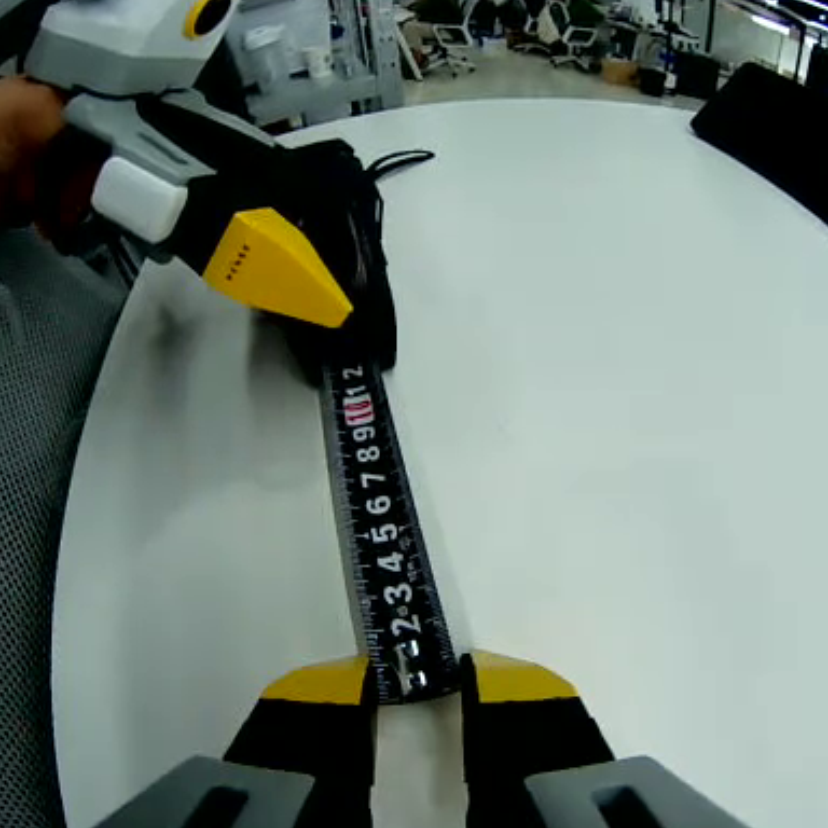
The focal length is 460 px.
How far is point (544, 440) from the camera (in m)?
0.165
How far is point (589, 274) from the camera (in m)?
0.218
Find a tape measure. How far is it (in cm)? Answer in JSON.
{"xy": [391, 581], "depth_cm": 12.5}
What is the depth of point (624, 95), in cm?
257.0
